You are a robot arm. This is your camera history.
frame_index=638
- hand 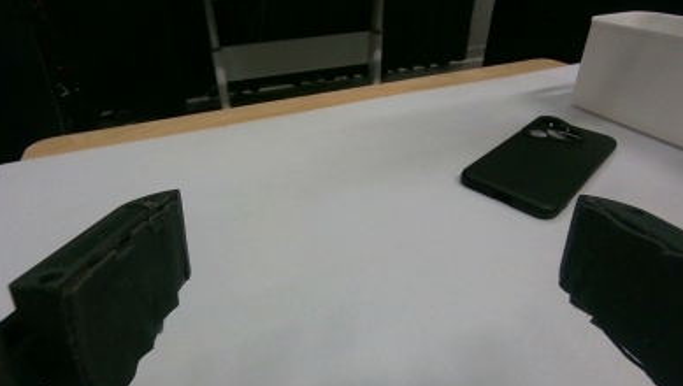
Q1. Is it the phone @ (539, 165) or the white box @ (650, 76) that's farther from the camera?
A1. the white box

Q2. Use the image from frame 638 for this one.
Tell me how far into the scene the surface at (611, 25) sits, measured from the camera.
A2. 38 centimetres

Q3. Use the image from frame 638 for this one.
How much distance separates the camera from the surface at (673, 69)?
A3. 34 centimetres

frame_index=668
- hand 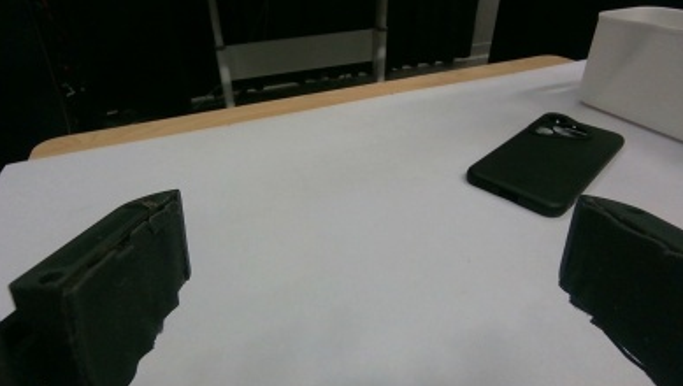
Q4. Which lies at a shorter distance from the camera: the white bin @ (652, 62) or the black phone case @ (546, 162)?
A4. the black phone case

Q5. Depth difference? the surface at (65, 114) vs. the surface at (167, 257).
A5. 109 centimetres

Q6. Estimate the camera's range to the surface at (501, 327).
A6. 20 centimetres

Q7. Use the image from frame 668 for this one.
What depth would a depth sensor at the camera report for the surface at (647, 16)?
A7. 42 centimetres

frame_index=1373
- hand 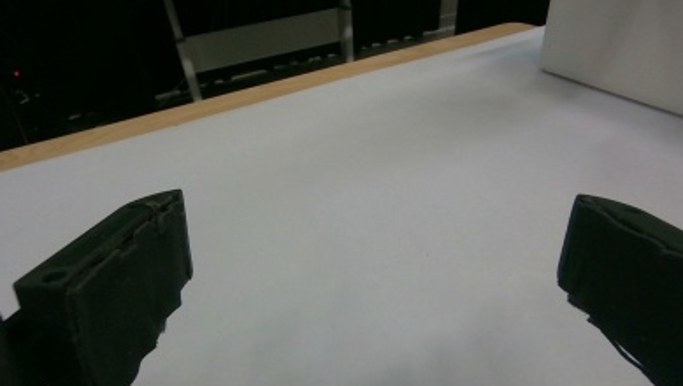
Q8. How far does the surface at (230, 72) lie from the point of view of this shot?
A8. 205 centimetres

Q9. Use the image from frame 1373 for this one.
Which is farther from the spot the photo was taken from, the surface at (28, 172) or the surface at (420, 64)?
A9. the surface at (420, 64)

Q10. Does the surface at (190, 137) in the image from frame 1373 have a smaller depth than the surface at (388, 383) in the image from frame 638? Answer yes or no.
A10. no

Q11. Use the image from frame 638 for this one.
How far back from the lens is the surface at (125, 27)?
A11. 146 centimetres

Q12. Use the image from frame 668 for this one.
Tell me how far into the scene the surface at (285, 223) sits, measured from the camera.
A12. 26 centimetres

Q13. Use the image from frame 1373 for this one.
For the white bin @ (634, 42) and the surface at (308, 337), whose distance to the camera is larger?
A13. the white bin @ (634, 42)

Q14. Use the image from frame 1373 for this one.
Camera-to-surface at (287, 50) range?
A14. 174 centimetres

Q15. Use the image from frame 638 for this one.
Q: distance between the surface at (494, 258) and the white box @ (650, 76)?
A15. 28 centimetres

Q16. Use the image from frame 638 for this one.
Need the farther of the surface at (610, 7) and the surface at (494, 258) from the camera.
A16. the surface at (610, 7)

